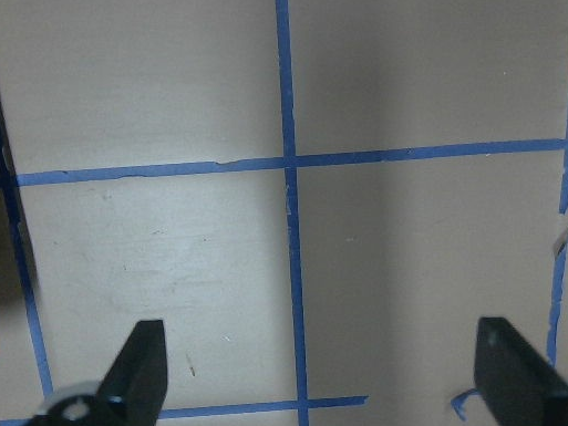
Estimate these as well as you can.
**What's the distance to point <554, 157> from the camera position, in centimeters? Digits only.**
43.4

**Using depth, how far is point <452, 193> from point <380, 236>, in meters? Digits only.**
0.071

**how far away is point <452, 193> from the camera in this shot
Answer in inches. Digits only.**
17.3

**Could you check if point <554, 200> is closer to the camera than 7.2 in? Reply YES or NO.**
NO

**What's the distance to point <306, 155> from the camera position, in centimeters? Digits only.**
42.9

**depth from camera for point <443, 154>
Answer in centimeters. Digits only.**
43.2

